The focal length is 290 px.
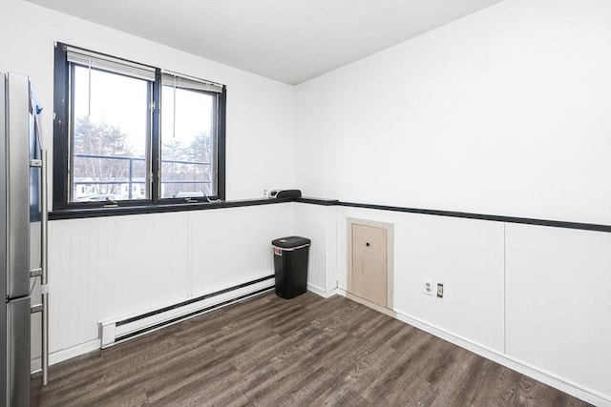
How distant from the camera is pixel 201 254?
290cm

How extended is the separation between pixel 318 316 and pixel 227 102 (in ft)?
8.21

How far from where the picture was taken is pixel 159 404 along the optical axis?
1722mm

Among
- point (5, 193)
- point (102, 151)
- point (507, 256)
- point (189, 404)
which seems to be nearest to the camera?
point (5, 193)

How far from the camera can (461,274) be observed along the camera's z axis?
92.0 inches

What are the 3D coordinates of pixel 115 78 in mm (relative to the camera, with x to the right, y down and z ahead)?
(-1686, -1107, 2555)

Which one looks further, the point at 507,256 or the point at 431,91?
the point at 431,91

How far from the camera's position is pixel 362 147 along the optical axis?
3.12m

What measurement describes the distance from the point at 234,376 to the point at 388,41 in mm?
3067

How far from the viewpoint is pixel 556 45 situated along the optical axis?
1893 mm

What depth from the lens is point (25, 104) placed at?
1.08 meters

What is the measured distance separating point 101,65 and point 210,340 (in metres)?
2.48

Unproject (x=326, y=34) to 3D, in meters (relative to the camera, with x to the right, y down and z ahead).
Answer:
(0.19, -1.51, 2.58)

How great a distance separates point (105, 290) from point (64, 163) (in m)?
1.06

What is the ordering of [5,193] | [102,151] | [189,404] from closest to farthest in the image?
1. [5,193]
2. [189,404]
3. [102,151]

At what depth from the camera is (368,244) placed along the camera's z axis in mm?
3029

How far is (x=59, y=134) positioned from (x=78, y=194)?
1.61 feet

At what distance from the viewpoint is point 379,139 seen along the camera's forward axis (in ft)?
9.68

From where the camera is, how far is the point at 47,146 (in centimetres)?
221

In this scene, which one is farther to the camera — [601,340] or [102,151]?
[102,151]

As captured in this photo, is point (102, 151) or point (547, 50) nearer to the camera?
point (547, 50)

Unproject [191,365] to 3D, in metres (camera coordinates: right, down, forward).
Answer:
(-0.83, 1.18, 2.09)

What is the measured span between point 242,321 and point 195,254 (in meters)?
0.81
